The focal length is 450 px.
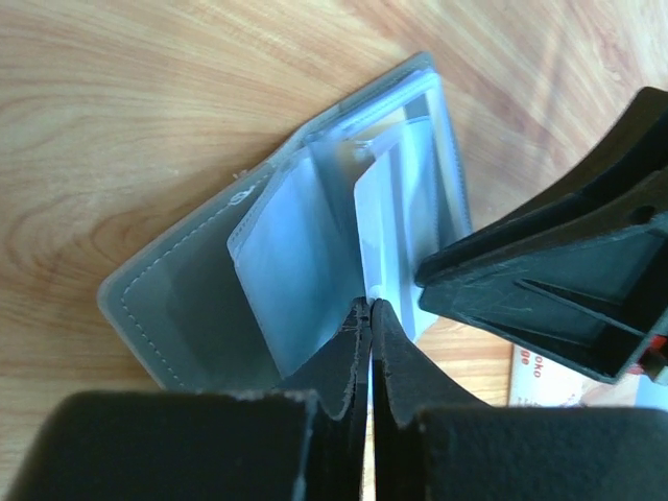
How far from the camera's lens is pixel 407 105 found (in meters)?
0.168

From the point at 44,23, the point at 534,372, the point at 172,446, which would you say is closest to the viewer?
the point at 172,446

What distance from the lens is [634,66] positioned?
38.7 centimetres

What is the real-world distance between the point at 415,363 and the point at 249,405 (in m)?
0.062

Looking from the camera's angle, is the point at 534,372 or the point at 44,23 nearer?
the point at 44,23

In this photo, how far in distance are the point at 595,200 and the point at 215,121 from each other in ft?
0.459

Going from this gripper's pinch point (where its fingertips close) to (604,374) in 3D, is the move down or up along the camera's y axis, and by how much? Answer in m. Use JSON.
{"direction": "down", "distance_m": 0.027}

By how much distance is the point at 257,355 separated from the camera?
0.147 metres

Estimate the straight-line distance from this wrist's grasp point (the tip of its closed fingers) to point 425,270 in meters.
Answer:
0.040

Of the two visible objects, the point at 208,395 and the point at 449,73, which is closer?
the point at 208,395

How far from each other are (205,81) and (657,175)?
145 mm

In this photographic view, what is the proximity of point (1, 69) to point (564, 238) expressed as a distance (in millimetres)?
160

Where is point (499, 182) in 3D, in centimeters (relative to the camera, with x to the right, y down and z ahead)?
(9.4, -3.9, 24.8)

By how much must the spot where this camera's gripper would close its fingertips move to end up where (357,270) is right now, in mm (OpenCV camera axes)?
(-3, -11, 16)

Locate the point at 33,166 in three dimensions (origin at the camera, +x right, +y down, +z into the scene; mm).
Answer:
(-66, -19, 105)

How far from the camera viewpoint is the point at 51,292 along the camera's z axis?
11.1 centimetres

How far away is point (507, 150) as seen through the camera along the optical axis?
0.815ft

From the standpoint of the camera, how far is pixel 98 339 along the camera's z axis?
11.9 centimetres

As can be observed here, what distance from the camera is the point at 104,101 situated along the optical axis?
113 millimetres

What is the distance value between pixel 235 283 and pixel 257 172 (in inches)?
1.33

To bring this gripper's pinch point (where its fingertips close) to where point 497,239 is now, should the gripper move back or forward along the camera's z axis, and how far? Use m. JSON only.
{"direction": "forward", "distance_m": 0.025}

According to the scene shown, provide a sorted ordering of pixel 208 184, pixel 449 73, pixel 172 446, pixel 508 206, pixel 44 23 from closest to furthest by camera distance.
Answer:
pixel 172 446, pixel 44 23, pixel 208 184, pixel 449 73, pixel 508 206

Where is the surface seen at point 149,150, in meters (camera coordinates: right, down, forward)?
(-0.047, -0.026, 0.121)

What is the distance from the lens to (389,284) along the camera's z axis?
164mm

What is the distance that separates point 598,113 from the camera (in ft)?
1.117

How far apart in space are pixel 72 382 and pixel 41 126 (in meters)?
0.061

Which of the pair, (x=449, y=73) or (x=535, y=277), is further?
(x=449, y=73)
